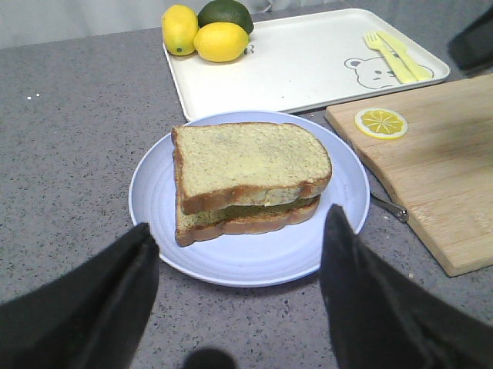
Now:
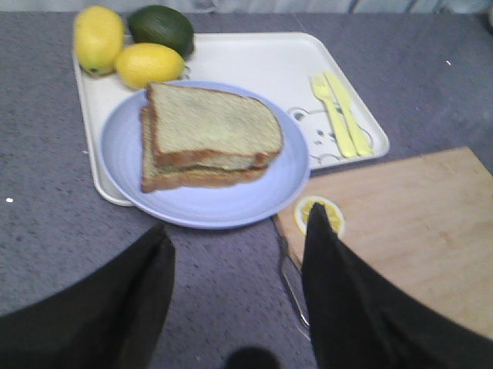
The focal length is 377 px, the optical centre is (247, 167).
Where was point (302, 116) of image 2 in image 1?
[358, 63]
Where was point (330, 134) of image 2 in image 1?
[388, 71]
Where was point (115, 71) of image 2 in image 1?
[195, 51]
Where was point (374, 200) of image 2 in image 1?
[438, 107]
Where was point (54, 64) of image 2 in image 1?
[149, 58]
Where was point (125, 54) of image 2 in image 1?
[200, 33]
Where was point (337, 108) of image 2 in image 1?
[394, 54]
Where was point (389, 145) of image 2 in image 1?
[452, 74]
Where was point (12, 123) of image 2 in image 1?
[122, 93]
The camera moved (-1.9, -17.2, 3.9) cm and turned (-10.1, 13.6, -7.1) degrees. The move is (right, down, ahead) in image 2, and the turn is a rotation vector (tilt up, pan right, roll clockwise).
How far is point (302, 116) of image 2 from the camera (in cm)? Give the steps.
Match in image 1: (358, 63)
Lens distortion: small
Corrected for the turn = (358, 63) rotated by (10.1, -13.6, 7.1) degrees = (286, 3)
Shift in y = 3 - 116 = -113 px
Pixels from centre = 3 - 167 = -164 px
Depth = (focal length · move down - pixels from centre · move ahead) / shift = (377 · (-17.2) - (-164) · 3.9) / (-113) = (-6484.4 - (-639.6)) / (-113) = -5844.8 / (-113) = 51.7 cm
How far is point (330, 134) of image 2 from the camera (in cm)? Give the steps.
Match in image 1: (388, 71)
Lens distortion: small
Corrected for the turn = (388, 71) rotated by (10.1, -13.6, 7.1) degrees = (312, 18)
Shift in y = 18 - 134 = -116 px
Pixels from centre = 18 - 167 = -149 px
Depth = (focal length · move down - pixels from centre · move ahead) / shift = (377 · (-17.2) - (-149) · 3.9) / (-116) = (-6484.4 - (-581.1)) / (-116) = -5903.3 / (-116) = 50.9 cm
